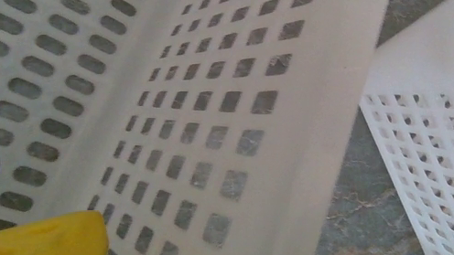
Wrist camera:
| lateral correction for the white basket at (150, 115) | 48mm left |
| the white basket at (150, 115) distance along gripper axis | 46mm |
